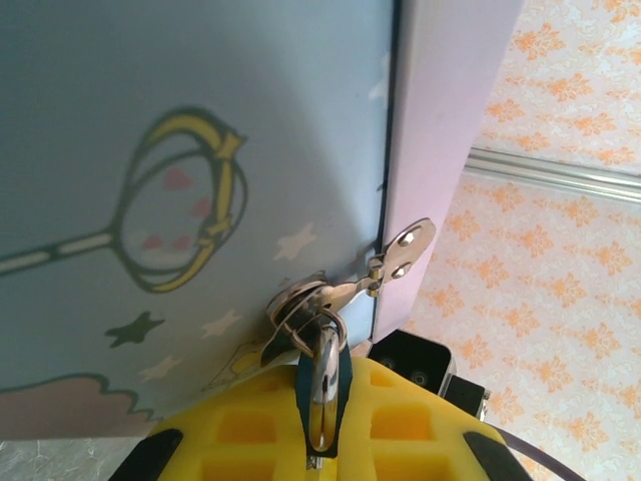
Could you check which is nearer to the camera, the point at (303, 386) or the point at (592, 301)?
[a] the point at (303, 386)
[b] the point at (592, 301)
[a]

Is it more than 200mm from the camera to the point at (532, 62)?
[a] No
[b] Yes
[b]

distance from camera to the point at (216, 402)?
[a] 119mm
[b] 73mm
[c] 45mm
[b]

